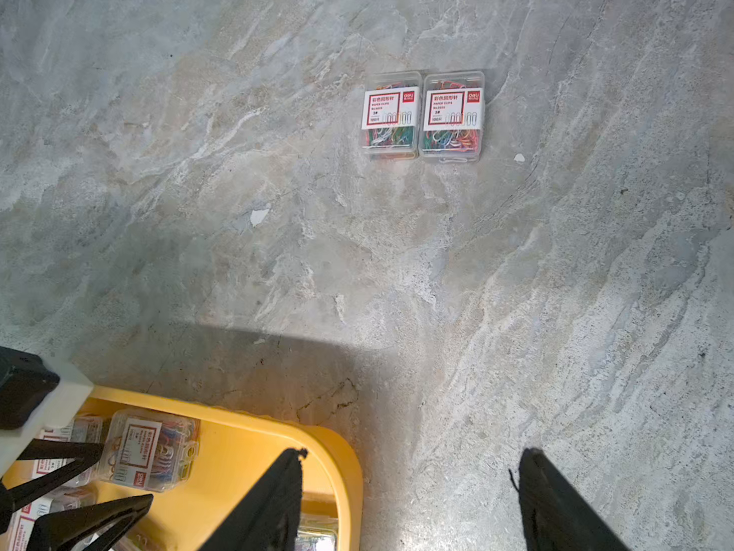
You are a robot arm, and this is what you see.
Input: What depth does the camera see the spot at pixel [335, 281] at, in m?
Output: Approximately 0.31 meters.
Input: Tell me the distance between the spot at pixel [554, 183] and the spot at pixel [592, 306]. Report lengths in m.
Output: Approximately 0.10 meters.
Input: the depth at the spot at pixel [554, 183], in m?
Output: Approximately 0.27 meters.
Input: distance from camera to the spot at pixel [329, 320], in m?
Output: Approximately 0.30 meters.
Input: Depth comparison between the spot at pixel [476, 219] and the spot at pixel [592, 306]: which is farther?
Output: The spot at pixel [476, 219].
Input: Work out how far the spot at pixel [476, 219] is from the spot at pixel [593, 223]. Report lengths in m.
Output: Approximately 0.09 meters.
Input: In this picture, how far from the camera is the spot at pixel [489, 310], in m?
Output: Approximately 0.26 meters.
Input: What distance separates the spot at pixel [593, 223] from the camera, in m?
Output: Approximately 0.25 meters.
